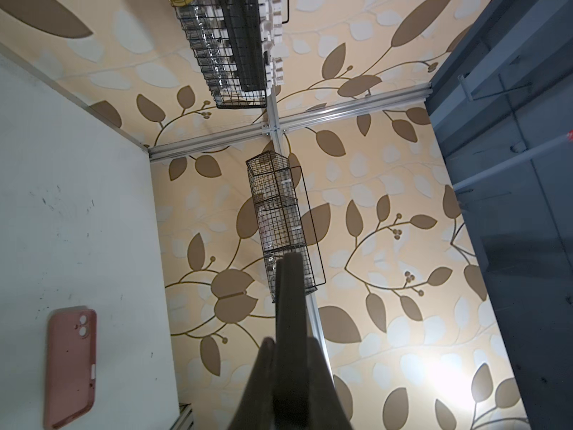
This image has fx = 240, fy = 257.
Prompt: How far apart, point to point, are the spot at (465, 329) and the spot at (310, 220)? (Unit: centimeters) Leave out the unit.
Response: 54.2

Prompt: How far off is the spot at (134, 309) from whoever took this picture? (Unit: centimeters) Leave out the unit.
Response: 55.4

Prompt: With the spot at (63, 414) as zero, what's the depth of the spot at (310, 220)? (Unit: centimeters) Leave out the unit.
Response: 40.4

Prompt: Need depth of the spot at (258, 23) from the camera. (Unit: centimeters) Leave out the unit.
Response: 28.3

